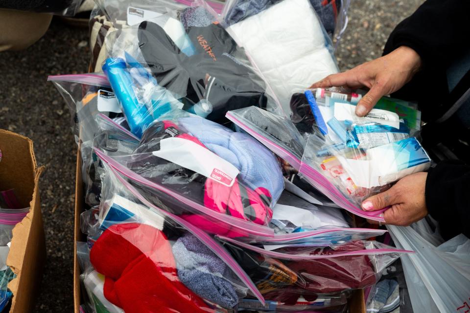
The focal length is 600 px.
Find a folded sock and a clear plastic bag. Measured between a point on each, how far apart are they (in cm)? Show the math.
Folded sock: pixel (204, 271), depth: about 83.5 cm
Clear plastic bag: pixel (312, 267), depth: about 89.1 cm
Gap across the image: about 15.7 cm
Depth gap = 89.1 - 83.5 = 5.6 cm
Total distance = sqrt(gap across the image^2 + depth gap^2) = sqrt(15.7^2 + 5.6^2) = 16.7 cm
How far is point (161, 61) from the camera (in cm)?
96.2
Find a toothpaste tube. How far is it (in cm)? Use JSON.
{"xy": [368, 118], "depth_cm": 96.3}
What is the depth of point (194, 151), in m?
0.837
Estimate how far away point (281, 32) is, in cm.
107.8
